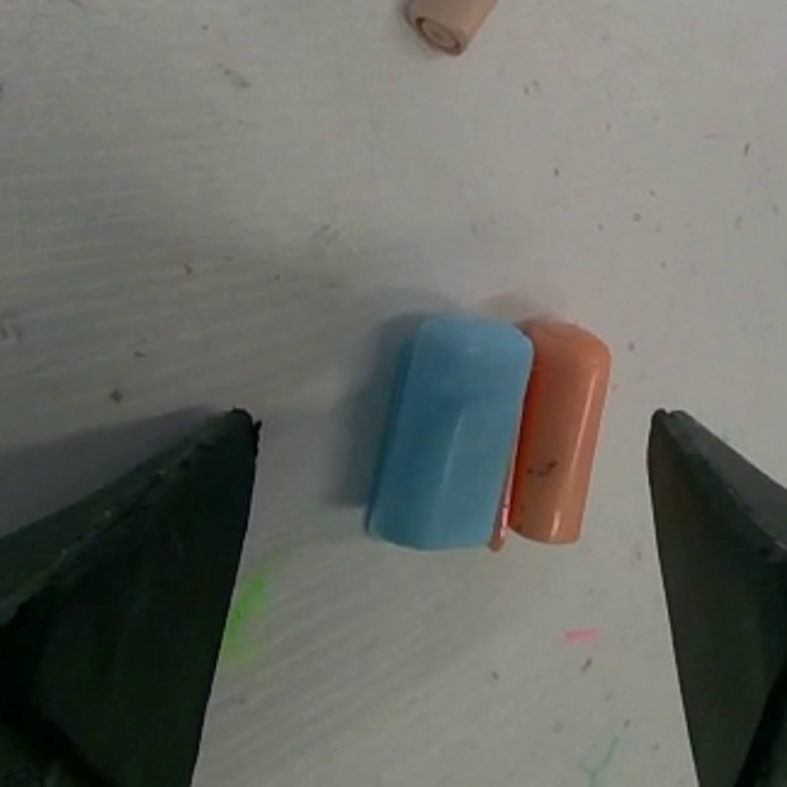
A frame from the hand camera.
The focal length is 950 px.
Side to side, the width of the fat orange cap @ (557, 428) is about 1.5 centimeters.
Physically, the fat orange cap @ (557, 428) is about 4.2 centimeters in length.
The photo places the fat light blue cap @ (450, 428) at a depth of 16.2 centimeters.
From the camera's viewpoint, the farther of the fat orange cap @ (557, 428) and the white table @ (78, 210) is the fat orange cap.
